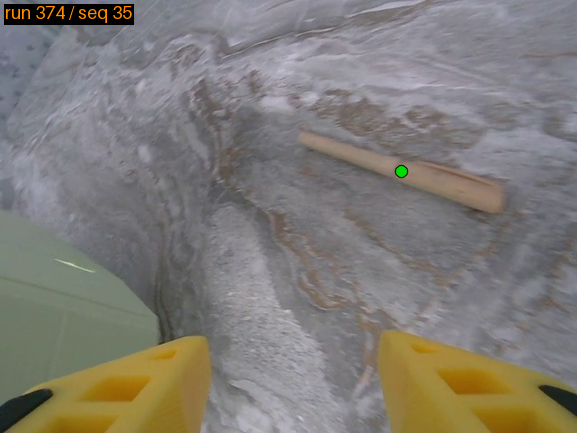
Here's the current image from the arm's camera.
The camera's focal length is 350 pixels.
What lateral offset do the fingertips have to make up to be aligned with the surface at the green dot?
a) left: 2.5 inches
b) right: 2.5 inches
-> b
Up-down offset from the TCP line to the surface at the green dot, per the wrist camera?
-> Up: 0.4 inches.
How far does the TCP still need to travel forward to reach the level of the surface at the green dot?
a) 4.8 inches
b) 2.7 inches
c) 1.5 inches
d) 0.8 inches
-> a
